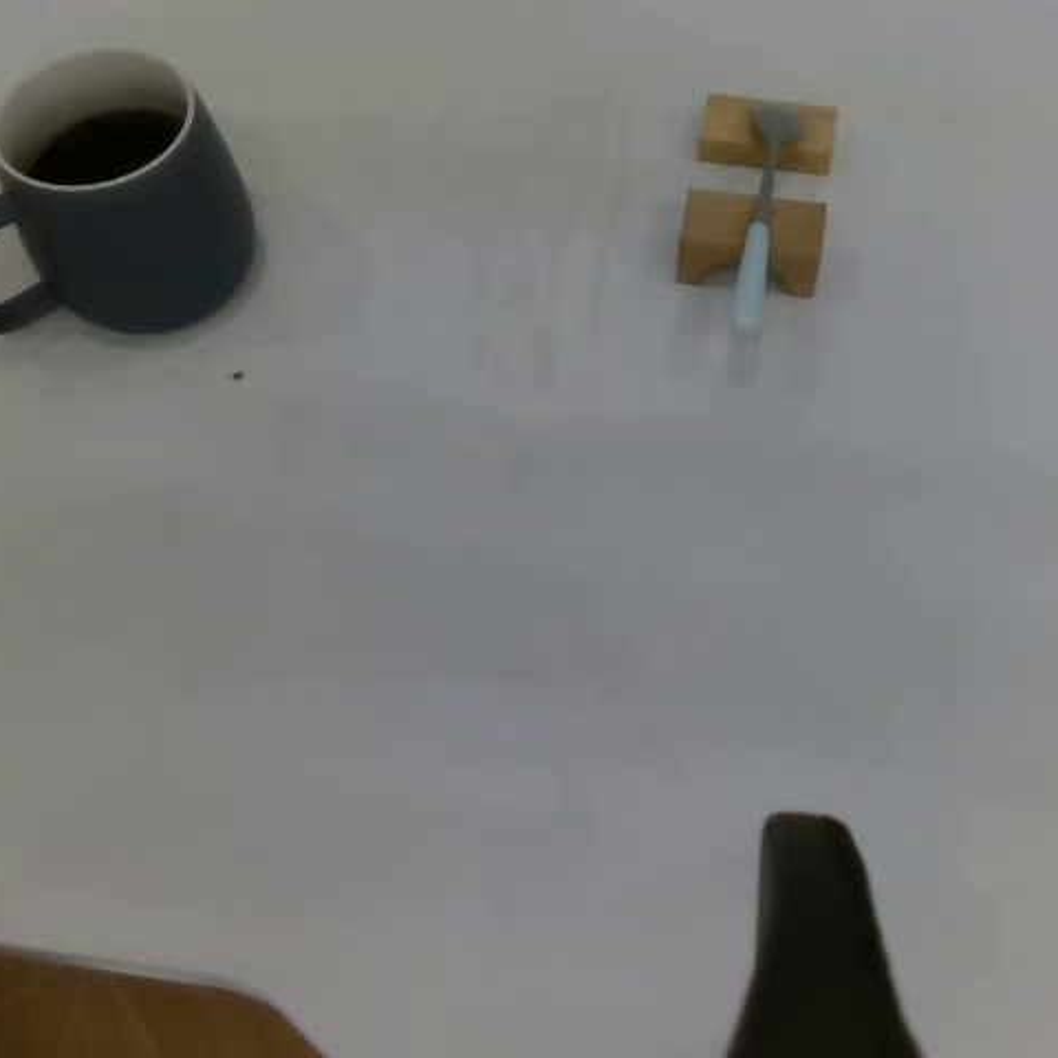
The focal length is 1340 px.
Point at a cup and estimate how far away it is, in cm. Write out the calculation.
Pixel: (142, 252)
Opposite edges: (99, 54), (99, 322)
Apparent size = 322 - 54 = 268 px
Physical size ≈ 10.7 cm
Distance from the camera = focal length * physical size / apparent size = 1340 * 10.7 / 268 = 53.5 cm
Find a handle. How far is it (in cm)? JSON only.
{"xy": [750, 285], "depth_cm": 55.4}
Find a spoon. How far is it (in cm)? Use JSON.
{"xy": [779, 126], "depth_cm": 60.8}
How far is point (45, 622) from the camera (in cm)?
51.0
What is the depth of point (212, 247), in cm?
55.7
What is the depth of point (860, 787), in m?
0.481
